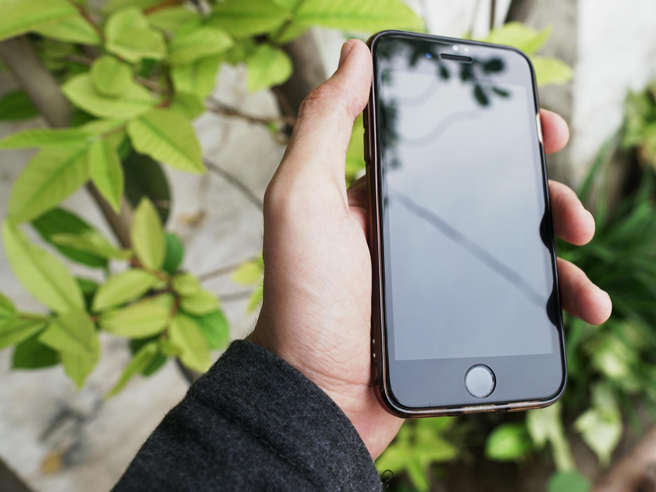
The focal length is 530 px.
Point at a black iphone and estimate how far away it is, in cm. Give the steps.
Location: (459, 230)
Opposite edges: (442, 39), (474, 411)
Size in the image = √((474 - 442)² + (411 - 39)²) = 373 px
Physical size ≈ 13.8 cm
Distance = focal length · physical size / size in the image = 530 · 13.8 / 373 = 19.6 cm
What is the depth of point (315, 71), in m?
0.233
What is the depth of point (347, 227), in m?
0.180
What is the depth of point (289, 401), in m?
0.152
